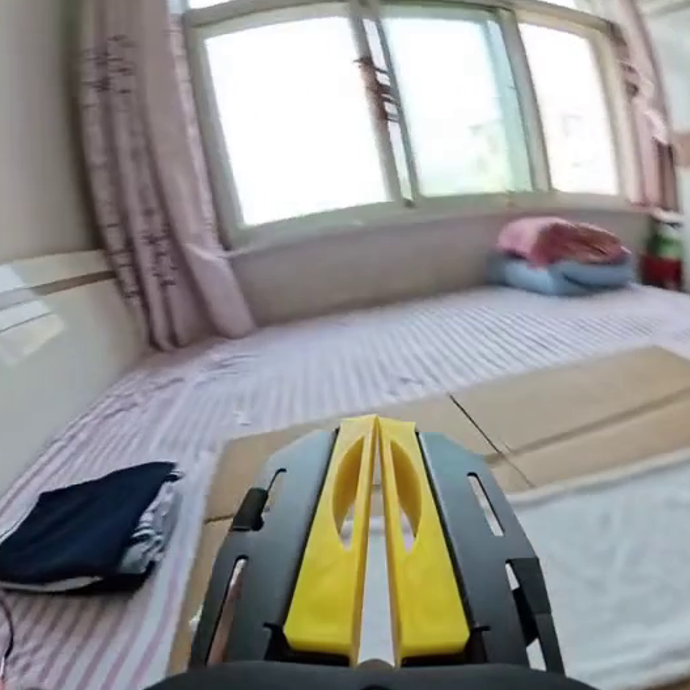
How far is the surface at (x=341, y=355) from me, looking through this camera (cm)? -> 168.0 centimeters
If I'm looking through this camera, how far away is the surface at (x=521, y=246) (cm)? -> 218.6 centimeters
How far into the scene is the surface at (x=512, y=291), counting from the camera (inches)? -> 92.0 inches
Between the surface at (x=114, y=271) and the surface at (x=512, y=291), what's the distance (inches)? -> 104.1 inches
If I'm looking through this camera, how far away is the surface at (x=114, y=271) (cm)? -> 221.2 centimeters
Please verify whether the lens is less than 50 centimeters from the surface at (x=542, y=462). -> no
